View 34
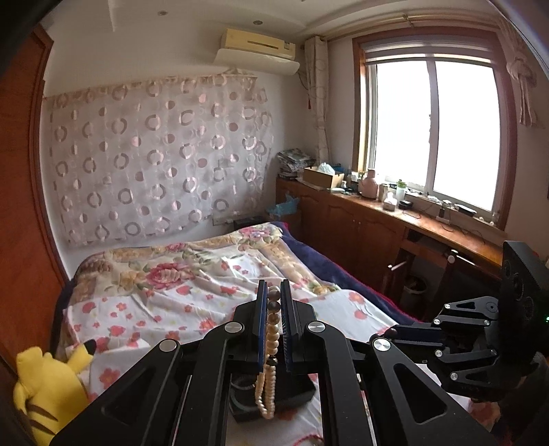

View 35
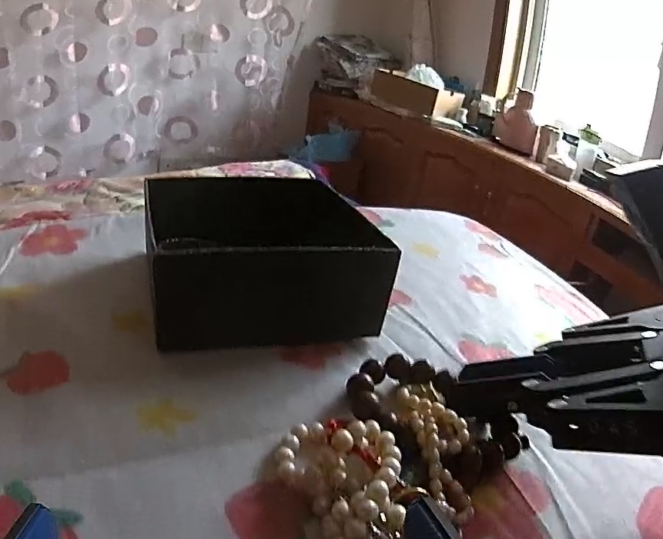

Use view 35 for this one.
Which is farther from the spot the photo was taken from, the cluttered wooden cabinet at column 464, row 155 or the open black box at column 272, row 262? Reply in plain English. Of the cluttered wooden cabinet at column 464, row 155 and the open black box at column 272, row 262, the one farther from the camera is the cluttered wooden cabinet.
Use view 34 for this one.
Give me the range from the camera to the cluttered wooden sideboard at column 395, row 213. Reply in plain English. The scene depth at the cluttered wooden sideboard at column 395, row 213 is 1.29 m.
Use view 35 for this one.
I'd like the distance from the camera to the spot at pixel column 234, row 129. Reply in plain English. The range from the camera to the spot at pixel column 234, row 129 is 2.13 m.
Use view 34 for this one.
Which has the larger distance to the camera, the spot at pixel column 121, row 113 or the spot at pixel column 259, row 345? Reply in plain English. Of the two, the spot at pixel column 121, row 113 and the spot at pixel column 259, row 345, the farther is the spot at pixel column 121, row 113.
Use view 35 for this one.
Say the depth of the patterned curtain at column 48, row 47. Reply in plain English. The range from the camera to the patterned curtain at column 48, row 47 is 1.53 m.
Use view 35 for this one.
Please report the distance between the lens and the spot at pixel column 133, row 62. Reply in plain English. Looking through the camera, the spot at pixel column 133, row 62 is about 1.77 m away.
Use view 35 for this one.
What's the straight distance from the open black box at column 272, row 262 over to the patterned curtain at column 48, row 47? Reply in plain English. The segment joining the open black box at column 272, row 262 and the patterned curtain at column 48, row 47 has a length of 1.92 m.
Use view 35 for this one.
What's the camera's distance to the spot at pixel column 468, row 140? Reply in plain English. Looking through the camera, the spot at pixel column 468, row 140 is about 1.59 m away.
